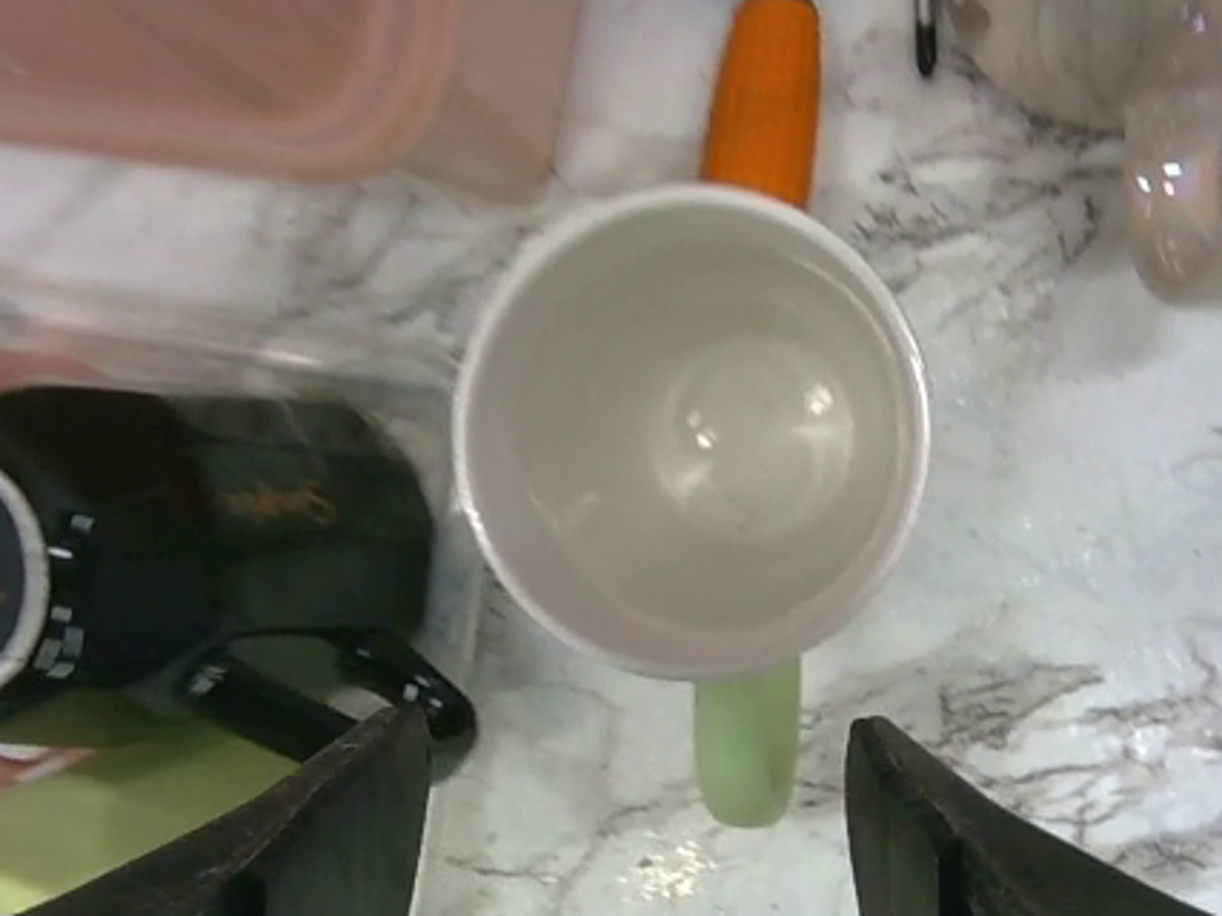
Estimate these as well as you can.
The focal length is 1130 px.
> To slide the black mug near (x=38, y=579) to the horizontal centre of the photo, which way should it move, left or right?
right
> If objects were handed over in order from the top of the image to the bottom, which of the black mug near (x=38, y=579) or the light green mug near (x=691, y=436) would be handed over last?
the black mug
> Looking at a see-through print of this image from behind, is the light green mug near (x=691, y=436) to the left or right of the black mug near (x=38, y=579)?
left
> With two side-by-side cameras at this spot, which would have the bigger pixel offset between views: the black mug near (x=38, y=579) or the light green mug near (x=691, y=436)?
the black mug
